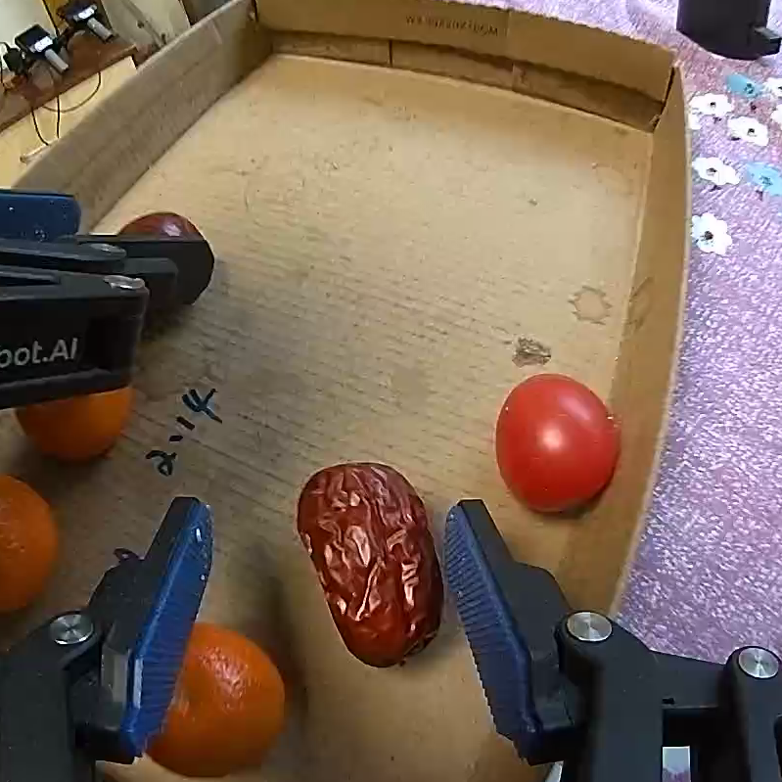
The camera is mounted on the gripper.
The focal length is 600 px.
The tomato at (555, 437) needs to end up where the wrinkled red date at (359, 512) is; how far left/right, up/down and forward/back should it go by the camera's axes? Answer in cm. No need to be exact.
4 cm to the left, 1 cm down and 0 cm back
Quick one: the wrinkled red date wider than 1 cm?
Yep
